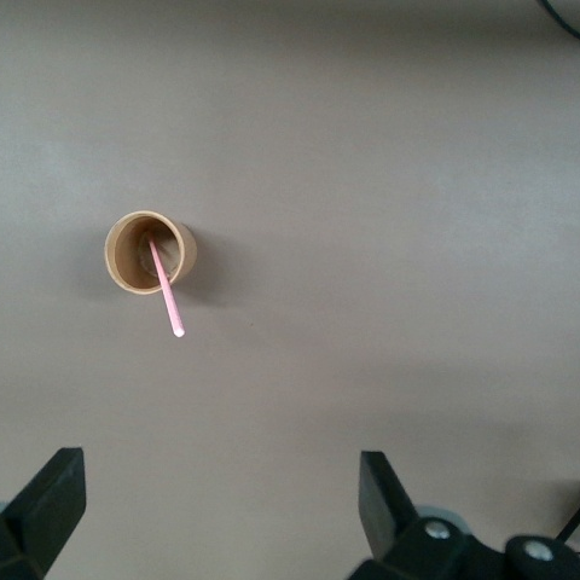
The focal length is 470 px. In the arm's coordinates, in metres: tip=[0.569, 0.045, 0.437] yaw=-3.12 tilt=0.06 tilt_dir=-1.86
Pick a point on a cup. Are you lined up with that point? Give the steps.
Cup: at (127, 248)
Where the gripper would land: (240, 318)
Error right in the image ≈ -0.123 m
Error up in the image ≈ 0.089 m
Image right, in the arm's axes = (cos(yaw), sin(yaw)) = (cos(-3.12), sin(-3.12)) = (-1.000, -0.022)
Image up, in the arm's axes = (-sin(yaw), cos(yaw)) = (0.022, -1.000)
Move = error right × image right + error up × image up = -0.123 × (-1.000, -0.022) + 0.089 × (0.022, -1.000) = (0.125, -0.086) m
Goal = tip + move = (0.569, 0.045) + (0.125, -0.086) = (0.694, -0.041) m
Distance to move = √(0.125² + (-0.086)²) = 0.152 m
Lined up (within 0.02 m)? 0.152 ≥ 0.02, so no
